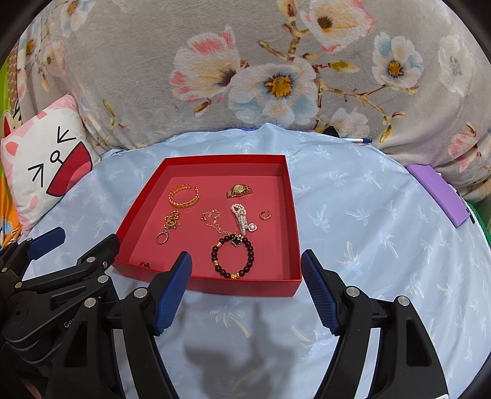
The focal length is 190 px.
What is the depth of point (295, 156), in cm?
38.6
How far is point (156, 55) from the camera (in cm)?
29.7
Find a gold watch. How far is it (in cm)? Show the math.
Location: (239, 190)
Edges: (228, 191), (250, 188)
Apparent span = sqrt((250 - 228)**2 + (191 - 188)**2) = 22 px
Real span ~ 4.0 cm
Distance = focal length * real span / apparent span = 190 * 4.0 / 22 = 34.5 cm
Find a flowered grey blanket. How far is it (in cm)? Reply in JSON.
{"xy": [245, 61], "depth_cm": 32.9}
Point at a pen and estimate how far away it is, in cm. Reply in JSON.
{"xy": [357, 139], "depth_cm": 45.1}
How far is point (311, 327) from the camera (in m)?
0.173
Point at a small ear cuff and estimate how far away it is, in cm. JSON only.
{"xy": [265, 214], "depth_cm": 30.2}
